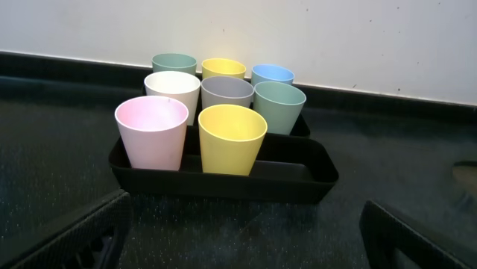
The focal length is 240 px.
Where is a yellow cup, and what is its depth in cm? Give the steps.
Location: (232, 130)
Edges: (229, 173), (234, 104)
Size in the image = √((234 - 229)² + (173 - 104)²) = 69 px
Actual size ≈ 8.4 cm
Depth = focal length × actual size / size in the image = 240 × 8.4 / 69 = 29.2 cm
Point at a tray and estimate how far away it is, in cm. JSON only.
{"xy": [300, 171], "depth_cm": 35.1}
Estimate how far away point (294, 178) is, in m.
0.335
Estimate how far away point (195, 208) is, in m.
0.274
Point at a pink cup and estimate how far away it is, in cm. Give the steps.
Location: (151, 116)
Edges: (148, 168), (152, 95)
Size in the image = √((152 - 148)² + (168 - 95)²) = 73 px
Actual size ≈ 8.5 cm
Depth = focal length × actual size / size in the image = 240 × 8.5 / 73 = 27.9 cm
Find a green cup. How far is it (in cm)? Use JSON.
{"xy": [279, 92], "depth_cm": 40.0}
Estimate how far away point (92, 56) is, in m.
0.506
